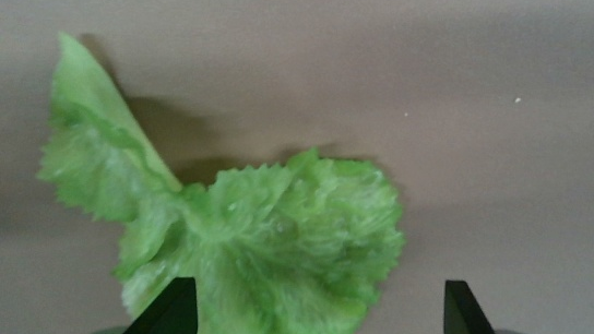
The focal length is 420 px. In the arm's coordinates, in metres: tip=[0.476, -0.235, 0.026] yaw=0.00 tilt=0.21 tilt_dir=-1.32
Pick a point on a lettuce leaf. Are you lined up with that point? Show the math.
Lettuce leaf: at (287, 246)
Spot straight below the gripper: (324, 257)
Gap right in the picture ≈ -0.015 m
Gap up in the picture ≈ 0.007 m
Picture right, in the arm's axes = (cos(yaw), sin(yaw)) = (cos(0.00), sin(0.00)) = (1.000, 0.000)
Picture up, in the arm's axes = (-sin(yaw), cos(yaw)) = (0.000, 1.000)
Move = gap right × picture right + gap up × picture up = -0.015 × (1.000, 0.000) + 0.007 × (0.000, 1.000) = (-0.015, 0.007) m
New position = tip + move = (0.476, -0.235) + (-0.015, 0.007) = (0.461, -0.228) m
Distance to move = √((-0.015)² + 0.007²) = 0.017 m
Lined up (within 0.02 m)? 0.017 < 0.02, so yes
